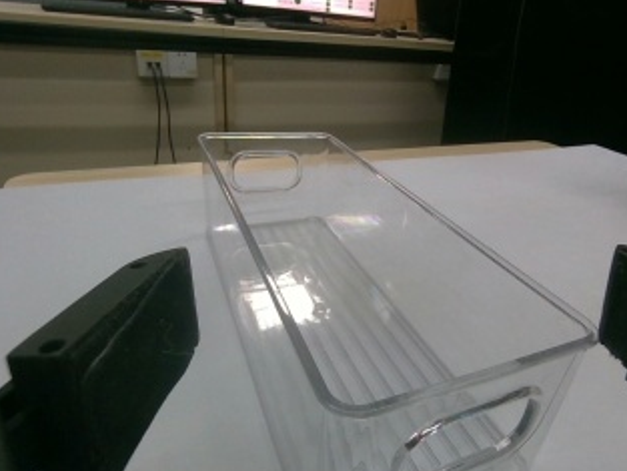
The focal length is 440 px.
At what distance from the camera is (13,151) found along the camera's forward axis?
131.8 cm

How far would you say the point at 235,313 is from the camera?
25.6cm

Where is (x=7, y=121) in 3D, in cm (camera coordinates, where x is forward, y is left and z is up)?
(128.0, 84.2, 31.6)

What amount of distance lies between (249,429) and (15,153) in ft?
4.692

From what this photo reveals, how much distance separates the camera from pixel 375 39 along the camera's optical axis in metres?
1.402

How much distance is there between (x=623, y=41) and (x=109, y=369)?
146.3 cm

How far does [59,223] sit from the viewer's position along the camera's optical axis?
0.348 metres

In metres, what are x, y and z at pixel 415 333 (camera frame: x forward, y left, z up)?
(0.245, -0.059, -0.056)

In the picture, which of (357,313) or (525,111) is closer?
(357,313)

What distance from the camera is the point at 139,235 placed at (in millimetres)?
339

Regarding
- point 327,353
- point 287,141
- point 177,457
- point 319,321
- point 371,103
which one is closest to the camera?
point 177,457

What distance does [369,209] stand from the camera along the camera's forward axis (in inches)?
11.19

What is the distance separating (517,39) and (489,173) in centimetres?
116.9

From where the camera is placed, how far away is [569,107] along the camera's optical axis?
4.174 ft

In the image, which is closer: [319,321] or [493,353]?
[493,353]

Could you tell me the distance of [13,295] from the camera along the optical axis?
0.893 ft

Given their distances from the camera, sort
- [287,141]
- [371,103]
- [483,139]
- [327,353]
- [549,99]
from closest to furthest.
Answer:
[327,353] → [287,141] → [549,99] → [483,139] → [371,103]

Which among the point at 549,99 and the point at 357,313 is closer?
the point at 357,313

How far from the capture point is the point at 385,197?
0.261 m

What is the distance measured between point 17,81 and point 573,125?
1602 mm

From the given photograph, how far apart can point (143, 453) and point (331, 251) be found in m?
0.179

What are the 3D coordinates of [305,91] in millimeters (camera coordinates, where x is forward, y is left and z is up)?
(1618, 26, 534)

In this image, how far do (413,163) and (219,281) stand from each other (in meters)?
0.318
